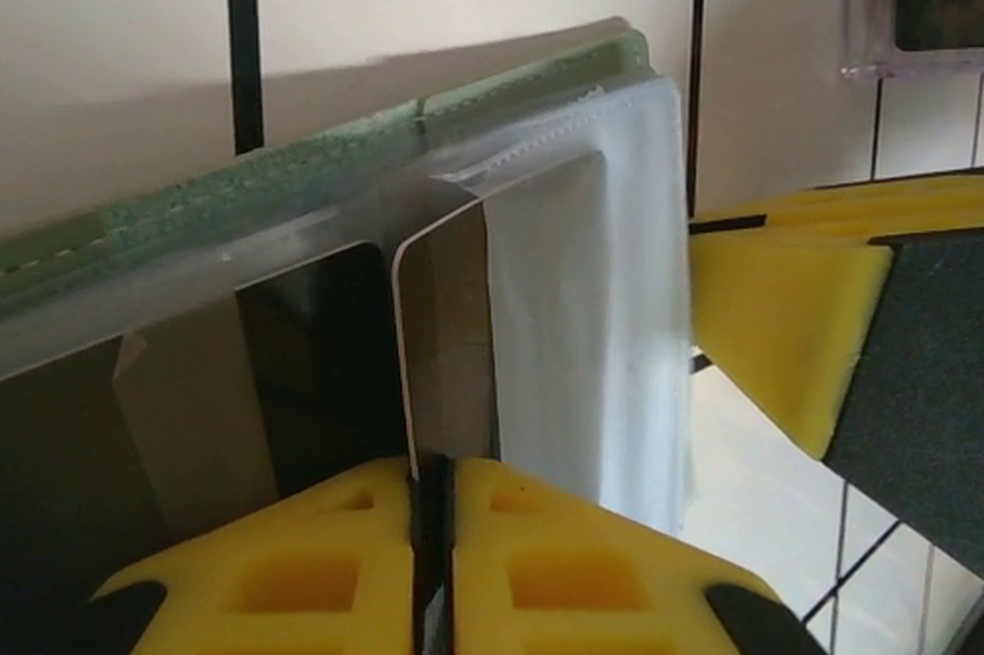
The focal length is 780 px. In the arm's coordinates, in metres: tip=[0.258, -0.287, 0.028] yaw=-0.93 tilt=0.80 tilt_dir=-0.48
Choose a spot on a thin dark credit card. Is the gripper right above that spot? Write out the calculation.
Thin dark credit card: pixel (458, 328)
Where the gripper would land: (364, 459)
Offset right in the image ≈ 0.012 m
Offset up in the image ≈ 0.017 m
Image right, in the arm's axes = (cos(yaw), sin(yaw)) = (cos(-0.93), sin(-0.93)) = (0.598, -0.802)
Image up, in the arm's axes = (-sin(yaw), cos(yaw)) = (0.802, 0.598)
Move = offset right × image right + offset up × image up = 0.012 × (0.598, -0.802) + 0.017 × (0.802, 0.598) = (0.021, 0.001) m
New position = tip + move = (0.258, -0.287) + (0.021, 0.001) = (0.279, -0.286) m
Distance to move = √(0.021² + 0.001²) = 0.021 m
Lined up (within 0.02 m)? 0.021 ≥ 0.02, so no
